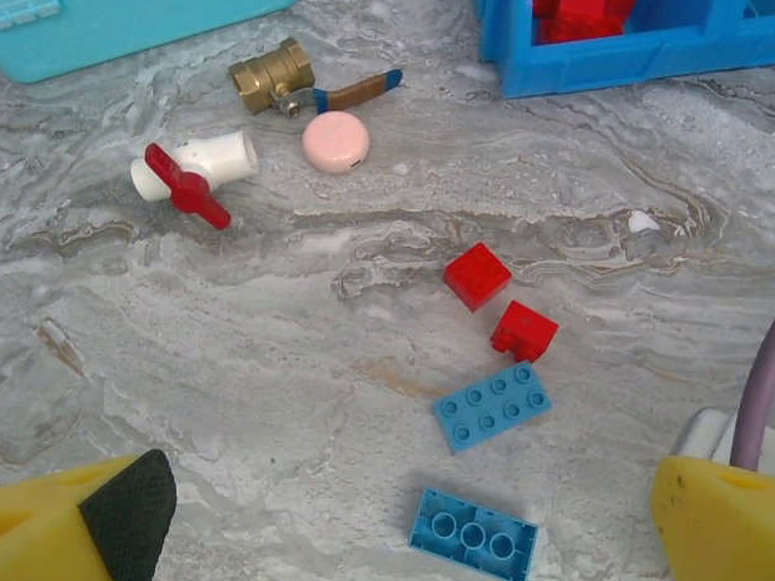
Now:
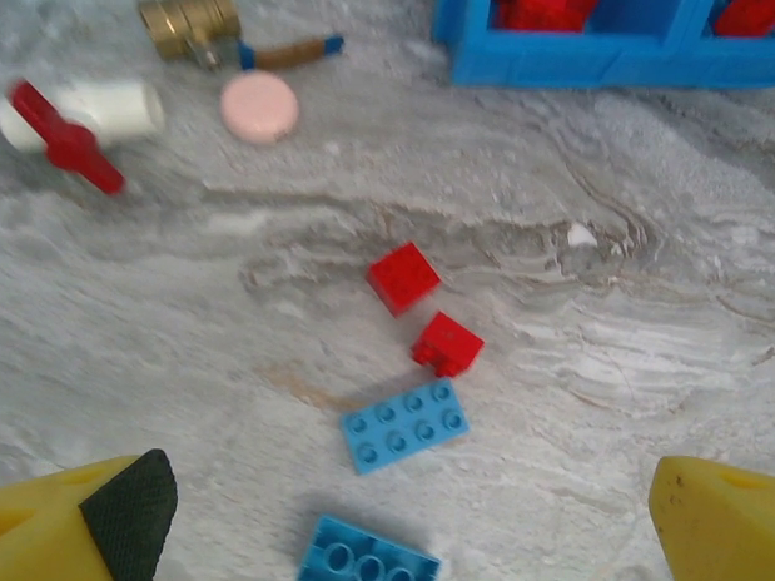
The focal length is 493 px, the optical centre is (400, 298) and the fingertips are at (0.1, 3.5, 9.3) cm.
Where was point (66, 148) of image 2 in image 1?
[188, 194]
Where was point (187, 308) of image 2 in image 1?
[291, 319]
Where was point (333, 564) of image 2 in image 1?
[440, 530]
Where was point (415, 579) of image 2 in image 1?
[515, 544]
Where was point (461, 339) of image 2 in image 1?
[537, 324]
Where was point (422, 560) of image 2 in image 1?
[520, 526]
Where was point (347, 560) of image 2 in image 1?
[452, 527]
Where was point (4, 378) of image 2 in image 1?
[153, 388]
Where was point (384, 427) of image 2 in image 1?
[474, 408]
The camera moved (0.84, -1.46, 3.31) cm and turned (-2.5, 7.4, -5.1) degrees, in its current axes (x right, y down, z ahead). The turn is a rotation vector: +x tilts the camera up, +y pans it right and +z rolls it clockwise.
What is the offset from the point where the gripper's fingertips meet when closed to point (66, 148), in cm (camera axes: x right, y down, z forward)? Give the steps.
Match in image 1: (188, 194)
Lens distortion: small
Without the rotation = (188, 194) rotated by (2.5, -7.4, 5.1) degrees = (117, 141)
Parallax in x = 117 - 66 = 51 px
Pixels from centre = 117 - 400 = -283 px
Depth = (focal length × move right - pixels from centre × move ahead) / parallax = (493 × 0.84 - (-283) × 3.31) / 51 = (414.12 - (-936.73)) / 51 = 1350.85 / 51 = 26.5 cm
Right of the camera ≈ -18.2 cm
Down from the camera ≈ -8.2 cm
From the fingertips = (right, down, depth) - fingertips = (-18.2, -8.2, 26.5) - (0.1, 3.5, 9.3) = (-18.3, -11.7, 17.2) cm
Between the fingers? no
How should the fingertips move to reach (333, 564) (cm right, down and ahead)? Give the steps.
Match in image 1: (440, 530)
Lens distortion: small
Without the rotation = (440, 530) rotated by (2.5, -7.4, 5.1) degrees = (357, 504)
Parallax in y = 504 - 564 = -60 px
Pixels from centre = 504 - 298 = 206 px
Depth = (focal length × move down - pixels from centre × move ahead) / parallax = (493 × (-1.46) - 206 × 3.31) / (-60) = (-719.78 - 681.86) / (-60) = -1401.64 / (-60) = 23.4 cm
Right of the camera = (x - centre x) × depth / focal length = (333 - 400) × 23.4 / 493 = -3.2 cm
Down from the camera = (y - centre y) × depth / focal length = (564 - 298) × 23.4 / 493 = 12.6 cm
From the fingertips = (right, down, depth) - fingertips = (-3.2, 12.6, 23.4) - (0.1, 3.5, 9.3) = (-3.3, 9.1, 14.1) cm
Between the fingers? no
